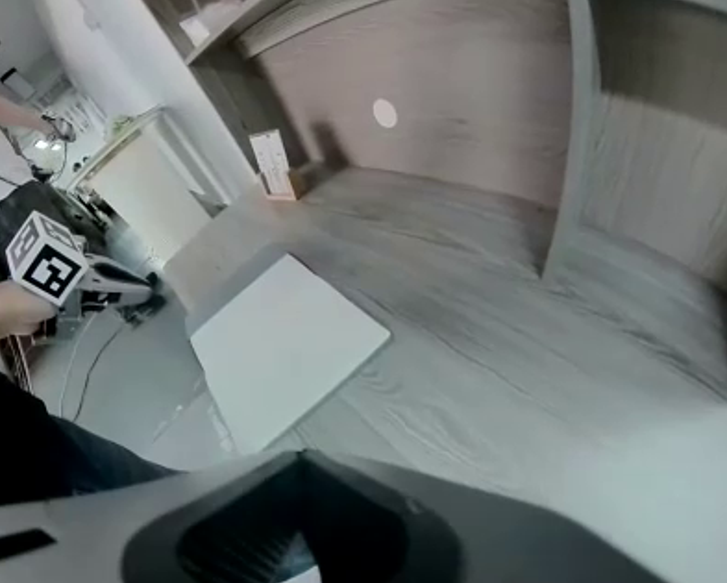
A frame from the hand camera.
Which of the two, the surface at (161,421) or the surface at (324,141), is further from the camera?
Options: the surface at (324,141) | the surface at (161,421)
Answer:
the surface at (161,421)
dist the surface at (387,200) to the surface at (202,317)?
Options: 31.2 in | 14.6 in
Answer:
14.6 in
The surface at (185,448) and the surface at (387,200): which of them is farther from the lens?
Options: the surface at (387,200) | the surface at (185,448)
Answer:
the surface at (185,448)
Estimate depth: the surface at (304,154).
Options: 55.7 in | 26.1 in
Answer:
26.1 in
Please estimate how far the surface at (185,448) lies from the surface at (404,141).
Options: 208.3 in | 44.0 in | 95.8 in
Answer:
44.0 in
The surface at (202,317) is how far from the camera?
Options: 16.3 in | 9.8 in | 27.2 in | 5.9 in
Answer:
16.3 in
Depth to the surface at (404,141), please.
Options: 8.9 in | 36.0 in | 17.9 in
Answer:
17.9 in
